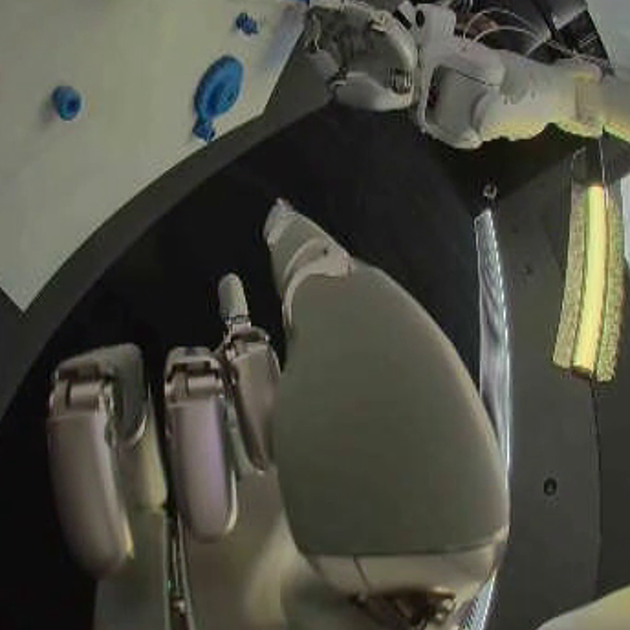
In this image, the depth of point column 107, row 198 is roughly 16.7 centimeters.
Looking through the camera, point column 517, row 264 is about 183.0 centimeters away.
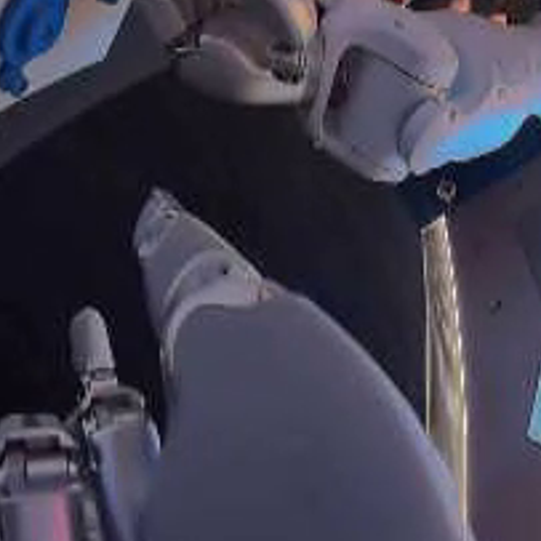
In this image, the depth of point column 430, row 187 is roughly 294.9 centimeters.
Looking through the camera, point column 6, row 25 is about 18.0 centimeters away.
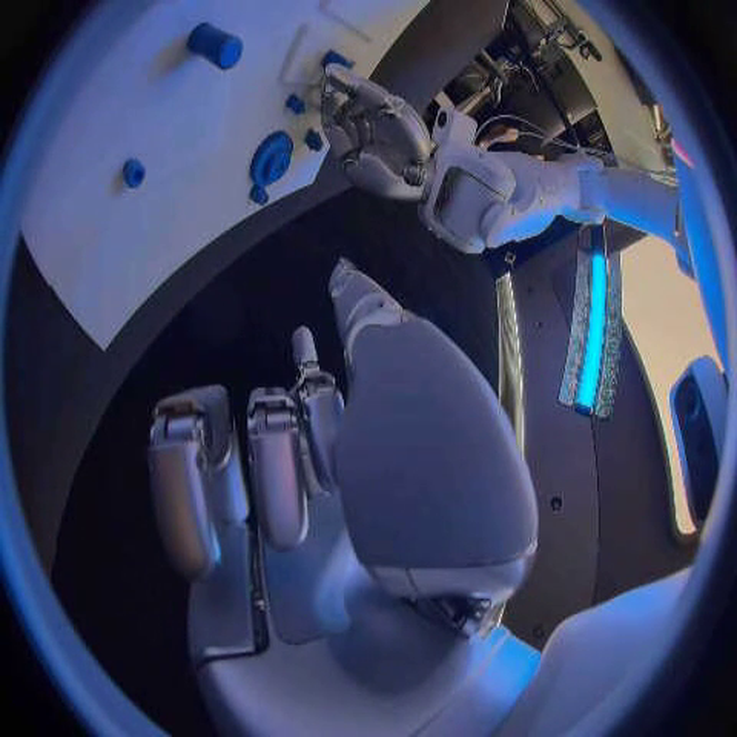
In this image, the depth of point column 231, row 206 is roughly 19.4 centimeters.
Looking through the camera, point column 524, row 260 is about 229.0 centimeters away.
